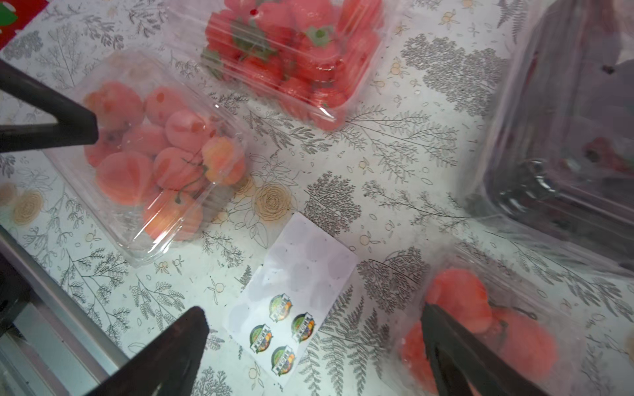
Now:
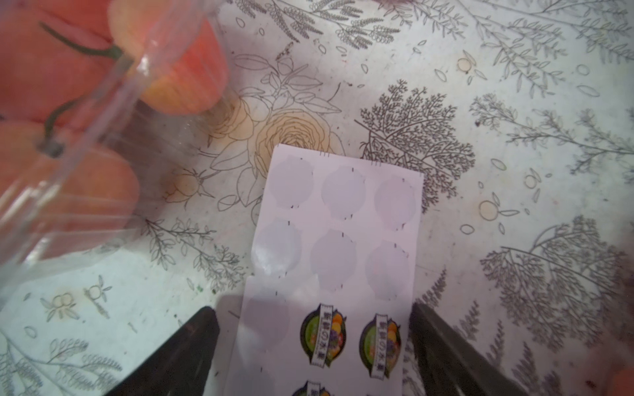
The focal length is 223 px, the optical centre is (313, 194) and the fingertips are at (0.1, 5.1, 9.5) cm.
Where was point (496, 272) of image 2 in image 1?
[364, 271]
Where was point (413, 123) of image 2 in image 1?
[332, 193]
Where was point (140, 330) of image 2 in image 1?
[194, 281]
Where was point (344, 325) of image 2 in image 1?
[290, 308]
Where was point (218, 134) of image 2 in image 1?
[239, 192]
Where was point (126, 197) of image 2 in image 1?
[198, 220]
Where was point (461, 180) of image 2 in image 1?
[352, 223]
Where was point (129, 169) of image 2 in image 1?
[200, 208]
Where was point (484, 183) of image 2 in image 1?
[364, 226]
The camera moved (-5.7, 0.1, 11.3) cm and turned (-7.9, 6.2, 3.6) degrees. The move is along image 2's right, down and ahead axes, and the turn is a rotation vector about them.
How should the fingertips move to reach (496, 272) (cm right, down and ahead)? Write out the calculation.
In image 1: (364, 271)
Lens distortion: small
Without the rotation = (364, 271) rotated by (7.9, -6.2, -3.6) degrees = (341, 234)
Disparity in x = 341 - 496 = -155 px
Pixels from centre = 341 - 313 = 28 px
Depth = (focal length * move right - pixels from centre * move ahead) / disparity = (223 * (-5.7) - 28 * 11.3) / (-155) = (-1271.1 - 316.4) / (-155) = -1587.5 / (-155) = 10.2 cm
Right of the camera ≈ 8.4 cm
Down from the camera ≈ 3.4 cm
Offset = (right, down, depth) - fingertips = (8.4, 3.4, 10.2) - (0.1, 5.1, 9.5) = (8.3, -1.7, 0.7) cm
Is that point where the fingertips would close? no
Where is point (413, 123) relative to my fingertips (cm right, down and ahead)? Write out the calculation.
In image 1: (332, 193)
Lens distortion: small
Without the rotation = (332, 193) rotated by (7.9, -6.2, -3.6) degrees = (307, 162)
Disparity in x = 307 - 413 = -106 px
Pixels from centre = 307 - 313 = -6 px
Depth = (focal length * move right - pixels from centre * move ahead) / disparity = (223 * (-5.7) - (-6) * 11.3) / (-106) = (-1271.1 - (-67.8)) / (-106) = -1203.3 / (-106) = 11.4 cm
Right of the camera ≈ 5.1 cm
Down from the camera ≈ -3.4 cm
Offset = (right, down, depth) - fingertips = (5.1, -3.4, 11.4) - (0.1, 5.1, 9.5) = (5.0, -8.5, 1.9) cm
Is that point where the fingertips would close? no
